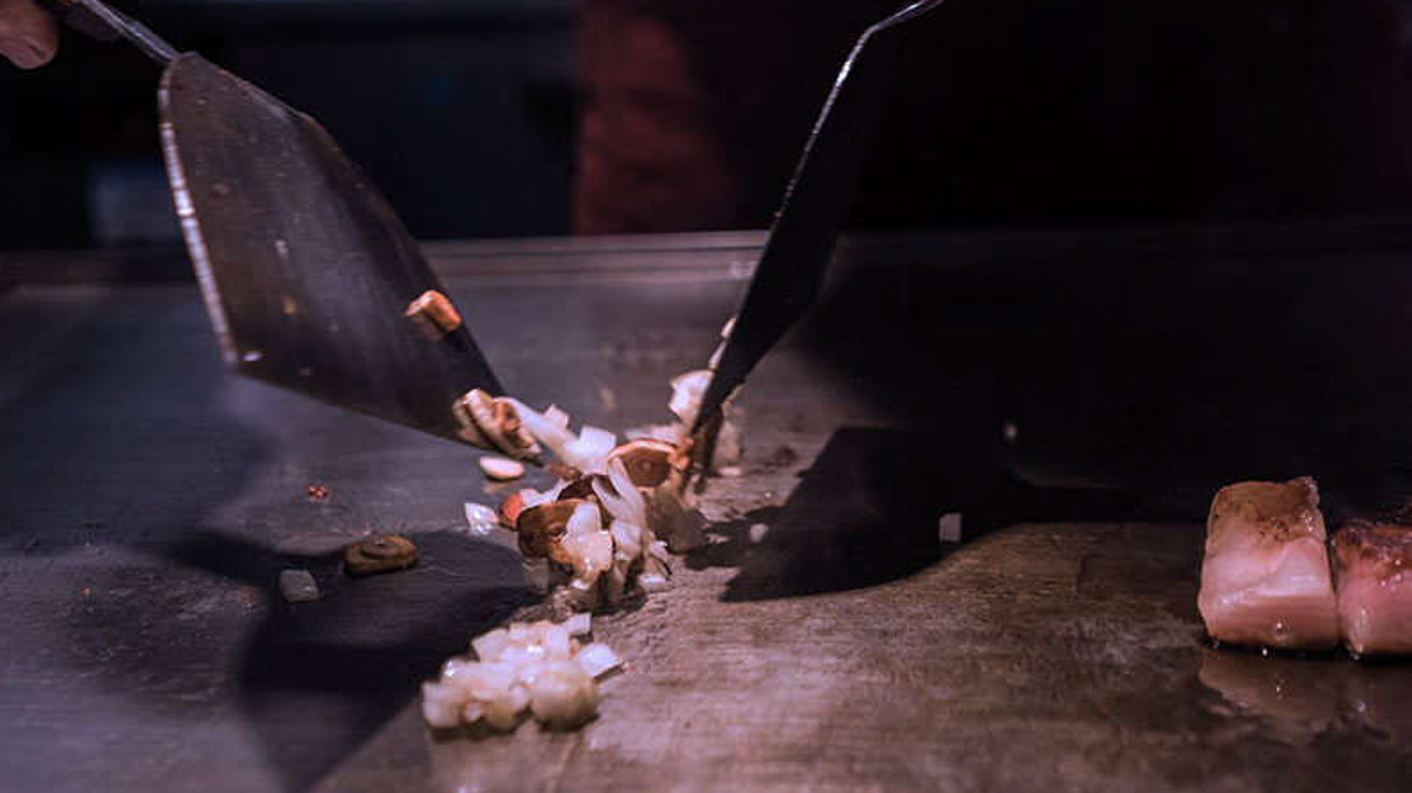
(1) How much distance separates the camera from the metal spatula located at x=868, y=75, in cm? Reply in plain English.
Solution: The metal spatula located at x=868, y=75 is at a depth of 67 cm.
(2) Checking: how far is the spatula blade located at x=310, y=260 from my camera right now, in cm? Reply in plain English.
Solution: The spatula blade located at x=310, y=260 lies at roughly 60 cm from the camera.
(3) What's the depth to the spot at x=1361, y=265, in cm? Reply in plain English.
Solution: The depth of the spot at x=1361, y=265 is 79 cm.
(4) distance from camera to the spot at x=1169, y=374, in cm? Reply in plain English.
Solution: Looking through the camera, the spot at x=1169, y=374 is about 72 cm away.
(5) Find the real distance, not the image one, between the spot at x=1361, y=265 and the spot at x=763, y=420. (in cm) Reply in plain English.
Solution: Between the spot at x=1361, y=265 and the spot at x=763, y=420, the distance is 20 cm.
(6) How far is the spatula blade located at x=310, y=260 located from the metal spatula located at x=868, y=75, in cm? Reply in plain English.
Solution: A string stretched from the spatula blade located at x=310, y=260 to the metal spatula located at x=868, y=75 would measure 15 cm.
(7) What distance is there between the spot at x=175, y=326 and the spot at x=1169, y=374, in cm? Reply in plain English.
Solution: The real-world distance between the spot at x=175, y=326 and the spot at x=1169, y=374 is approximately 30 cm.
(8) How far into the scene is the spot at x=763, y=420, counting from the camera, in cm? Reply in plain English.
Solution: The depth of the spot at x=763, y=420 is 71 cm.
